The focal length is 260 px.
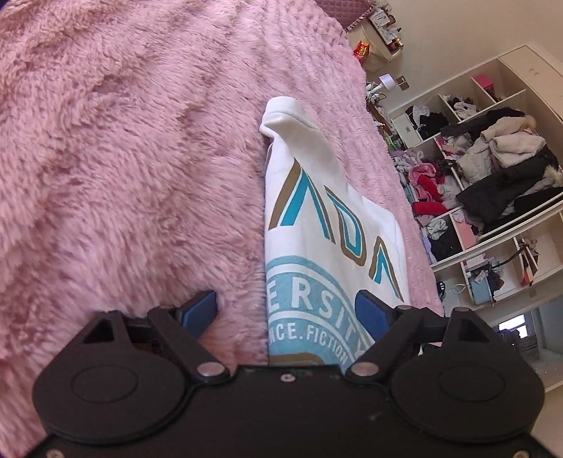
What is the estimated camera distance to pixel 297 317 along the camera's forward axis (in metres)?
0.153

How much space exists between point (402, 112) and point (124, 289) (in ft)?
9.552

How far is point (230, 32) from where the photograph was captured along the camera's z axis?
0.292m

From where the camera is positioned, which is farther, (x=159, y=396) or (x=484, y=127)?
(x=484, y=127)

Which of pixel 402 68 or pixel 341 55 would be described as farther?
pixel 402 68

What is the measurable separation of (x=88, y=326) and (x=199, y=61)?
0.232 metres

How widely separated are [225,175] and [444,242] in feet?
6.793

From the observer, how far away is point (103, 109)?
11.1cm

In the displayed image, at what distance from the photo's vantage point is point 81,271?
8.7 cm

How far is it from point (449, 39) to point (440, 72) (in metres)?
0.392

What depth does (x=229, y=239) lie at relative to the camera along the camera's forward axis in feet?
0.522

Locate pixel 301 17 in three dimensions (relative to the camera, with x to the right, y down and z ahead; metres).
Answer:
(0.067, -1.059, 0.988)

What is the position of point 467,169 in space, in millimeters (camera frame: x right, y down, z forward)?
(1451, -493, 1730)

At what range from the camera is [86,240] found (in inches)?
3.60

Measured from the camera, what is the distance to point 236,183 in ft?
0.600

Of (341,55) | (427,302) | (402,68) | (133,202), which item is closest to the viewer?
(133,202)

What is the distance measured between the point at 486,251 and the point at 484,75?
184.1 centimetres

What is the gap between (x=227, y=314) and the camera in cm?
13.8

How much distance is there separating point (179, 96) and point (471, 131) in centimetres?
256.2

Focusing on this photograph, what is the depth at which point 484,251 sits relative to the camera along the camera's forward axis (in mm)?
1574

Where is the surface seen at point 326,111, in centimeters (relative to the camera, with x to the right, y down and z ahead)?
(7.0, -21.8, 44.3)

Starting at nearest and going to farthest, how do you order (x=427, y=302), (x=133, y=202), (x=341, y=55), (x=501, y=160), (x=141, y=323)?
(x=141, y=323) < (x=133, y=202) < (x=427, y=302) < (x=341, y=55) < (x=501, y=160)

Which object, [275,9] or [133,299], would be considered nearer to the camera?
[133,299]
